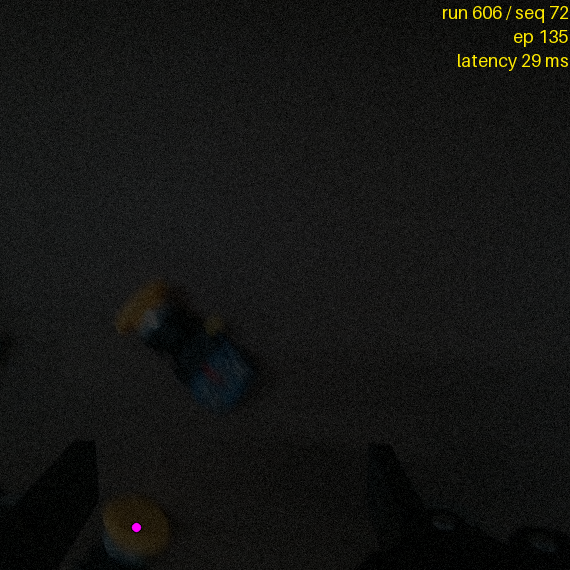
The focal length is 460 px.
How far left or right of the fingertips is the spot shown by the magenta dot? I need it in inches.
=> left: 2.4 in
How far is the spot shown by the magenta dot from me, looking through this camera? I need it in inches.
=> 10.0 in
